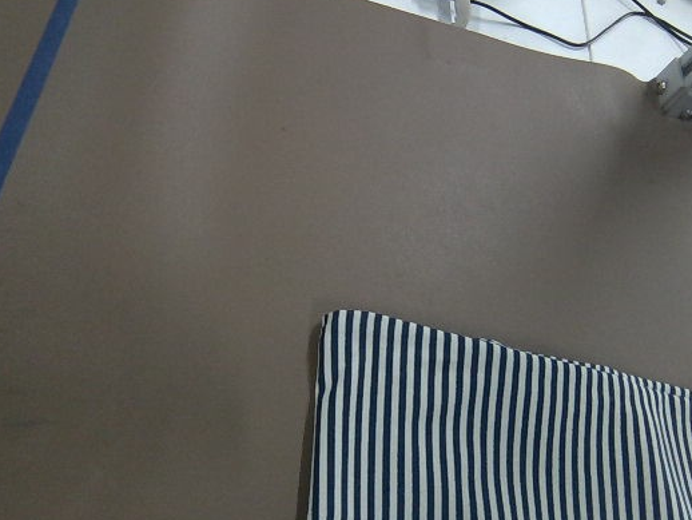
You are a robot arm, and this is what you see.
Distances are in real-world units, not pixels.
Measured point to point, pixel (7, 324) and pixel (396, 251) are 17.5 centimeters apart.
As far as I can tell, pixel (70, 493) is 22.9 centimeters from the camera.
When pixel (7, 324) and pixel (434, 95) are compared by distance to the camera, the closer is pixel (7, 324).
Pixel (339, 257) appears at a camera distance of 30.4 centimeters.
The camera sees pixel (481, 495) at a depth of 26.9 centimeters.
From the lens, pixel (396, 251) is about 31.5 centimeters away.
